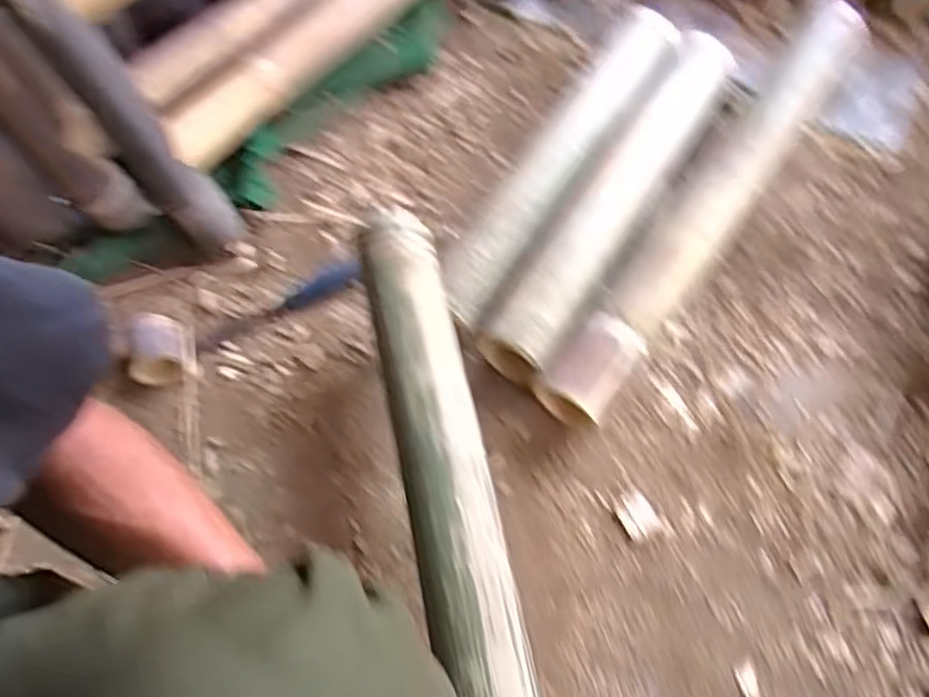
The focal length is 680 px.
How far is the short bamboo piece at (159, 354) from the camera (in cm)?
71.4
